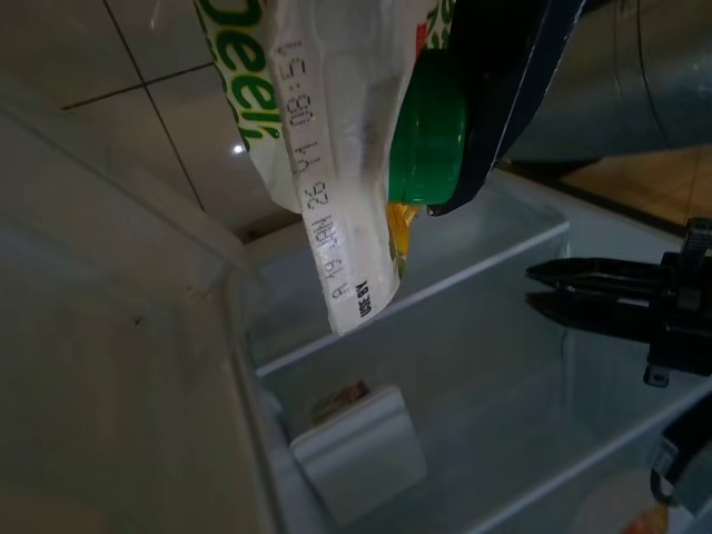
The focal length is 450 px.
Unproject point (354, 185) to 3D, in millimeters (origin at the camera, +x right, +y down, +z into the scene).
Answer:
(0, -12, 71)

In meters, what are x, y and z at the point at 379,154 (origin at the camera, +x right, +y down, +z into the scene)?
(0.004, -0.017, 0.070)

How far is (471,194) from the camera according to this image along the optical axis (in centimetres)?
8.7

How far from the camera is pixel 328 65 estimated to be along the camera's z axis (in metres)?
0.062

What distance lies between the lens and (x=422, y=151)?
0.250ft

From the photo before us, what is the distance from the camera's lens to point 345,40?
0.201 ft

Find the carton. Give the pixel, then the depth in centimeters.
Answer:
(323,166), 6.8 centimeters

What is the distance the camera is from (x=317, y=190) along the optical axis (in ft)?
0.226

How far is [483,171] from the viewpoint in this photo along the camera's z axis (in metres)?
0.083

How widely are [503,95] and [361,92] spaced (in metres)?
0.024

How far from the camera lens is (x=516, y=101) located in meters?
0.072

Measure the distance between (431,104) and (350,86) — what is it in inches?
0.65

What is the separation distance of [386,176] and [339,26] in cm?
2.4

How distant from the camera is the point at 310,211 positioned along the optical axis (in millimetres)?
70

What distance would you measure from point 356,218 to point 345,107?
1.8 cm
